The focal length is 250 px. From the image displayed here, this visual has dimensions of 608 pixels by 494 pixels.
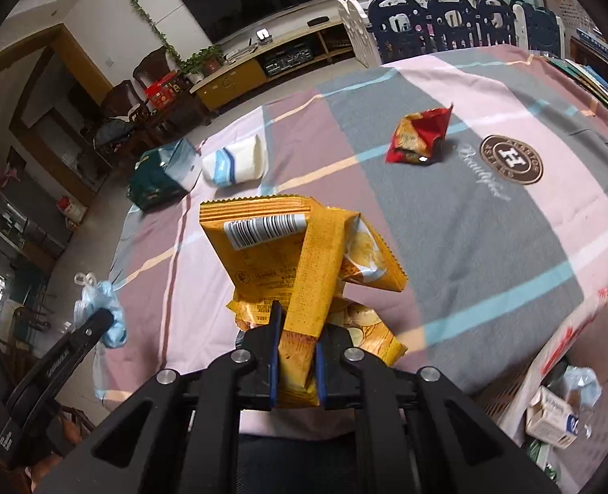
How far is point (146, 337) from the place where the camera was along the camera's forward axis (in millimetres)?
255

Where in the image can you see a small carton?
[552,416]

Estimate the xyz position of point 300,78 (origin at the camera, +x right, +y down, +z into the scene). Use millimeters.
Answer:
(-26, -1463, 1796)

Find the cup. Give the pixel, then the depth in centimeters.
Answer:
(237,165), 31.3 centimeters

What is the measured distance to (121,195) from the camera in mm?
2272

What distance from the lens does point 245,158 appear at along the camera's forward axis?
312mm

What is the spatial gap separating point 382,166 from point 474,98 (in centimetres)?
21.2

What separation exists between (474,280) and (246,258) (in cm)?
16.2

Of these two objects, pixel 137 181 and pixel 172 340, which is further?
pixel 137 181

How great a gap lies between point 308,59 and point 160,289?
7.278 ft

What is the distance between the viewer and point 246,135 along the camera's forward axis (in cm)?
41.9

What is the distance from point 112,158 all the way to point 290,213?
2.987 m

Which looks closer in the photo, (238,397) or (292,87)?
(238,397)

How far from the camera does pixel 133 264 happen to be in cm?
35.5

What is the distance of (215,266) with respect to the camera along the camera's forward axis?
26.8cm

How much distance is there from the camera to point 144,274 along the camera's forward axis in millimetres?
326

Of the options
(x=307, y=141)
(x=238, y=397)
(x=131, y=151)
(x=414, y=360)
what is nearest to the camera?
(x=238, y=397)

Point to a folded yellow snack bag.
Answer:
(301, 266)

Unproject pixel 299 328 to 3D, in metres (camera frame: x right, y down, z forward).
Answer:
(-0.002, 0.029, 0.086)

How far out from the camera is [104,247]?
182.6 cm
